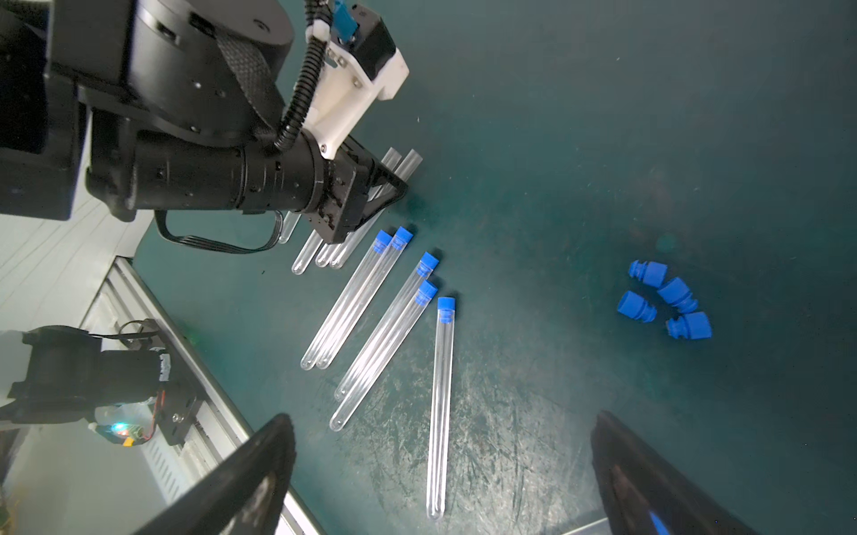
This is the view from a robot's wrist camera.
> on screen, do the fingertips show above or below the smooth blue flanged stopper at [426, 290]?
The fingertips appear below the smooth blue flanged stopper at [426, 290] in the photo.
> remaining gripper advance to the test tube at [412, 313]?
Roughly 171 millimetres ahead of the tips.
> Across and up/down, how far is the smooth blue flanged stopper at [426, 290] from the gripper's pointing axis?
Move 12 millimetres left and 58 millimetres down.
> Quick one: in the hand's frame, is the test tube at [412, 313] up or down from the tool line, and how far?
It's 80 millimetres down.
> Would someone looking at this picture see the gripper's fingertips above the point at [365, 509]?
Yes.
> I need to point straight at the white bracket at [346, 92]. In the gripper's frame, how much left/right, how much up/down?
Shift 64 millimetres left and 92 millimetres up.
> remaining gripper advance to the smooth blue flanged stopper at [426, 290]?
Roughly 173 millimetres ahead of the tips.
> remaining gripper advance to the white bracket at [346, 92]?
Roughly 168 millimetres ahead of the tips.
